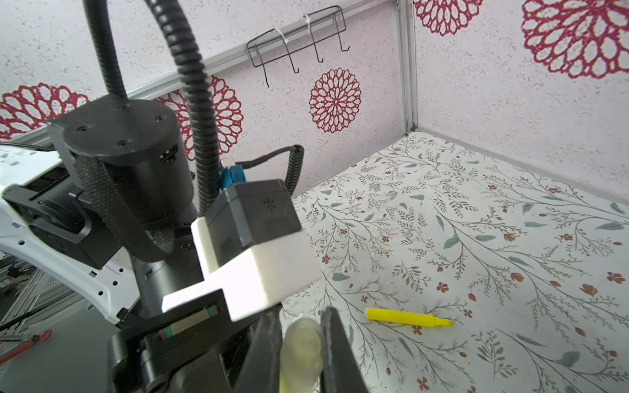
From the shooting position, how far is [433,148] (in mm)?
703

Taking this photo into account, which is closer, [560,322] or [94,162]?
[94,162]

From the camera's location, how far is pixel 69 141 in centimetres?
11.2

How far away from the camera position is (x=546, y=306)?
0.37 metres

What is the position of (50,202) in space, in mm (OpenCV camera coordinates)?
(-190, 4, 167)

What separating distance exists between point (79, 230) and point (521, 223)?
0.61 metres

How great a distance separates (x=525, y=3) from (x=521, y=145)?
0.27 meters

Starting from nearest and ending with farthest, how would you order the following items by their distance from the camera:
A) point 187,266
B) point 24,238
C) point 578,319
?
point 187,266 → point 24,238 → point 578,319

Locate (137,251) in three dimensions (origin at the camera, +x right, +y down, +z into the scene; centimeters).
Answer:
(-9.9, 2.9, 13.5)

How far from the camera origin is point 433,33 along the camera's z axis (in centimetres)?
64.3

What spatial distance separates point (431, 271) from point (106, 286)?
0.50 m

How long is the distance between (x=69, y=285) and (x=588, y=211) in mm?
803

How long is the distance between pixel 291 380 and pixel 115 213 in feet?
0.38

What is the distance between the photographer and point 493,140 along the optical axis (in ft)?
2.10

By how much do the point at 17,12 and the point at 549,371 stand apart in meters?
0.94

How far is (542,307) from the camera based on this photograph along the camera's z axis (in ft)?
1.21

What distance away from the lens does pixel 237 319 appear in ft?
0.33

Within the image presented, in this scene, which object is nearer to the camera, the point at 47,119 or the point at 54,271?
the point at 54,271

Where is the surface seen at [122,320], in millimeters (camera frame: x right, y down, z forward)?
(-264, 158, 335)

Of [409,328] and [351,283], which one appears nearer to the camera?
[409,328]

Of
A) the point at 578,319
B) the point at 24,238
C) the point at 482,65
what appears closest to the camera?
the point at 24,238

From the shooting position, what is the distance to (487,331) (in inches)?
14.29

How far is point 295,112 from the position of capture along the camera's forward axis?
682 millimetres
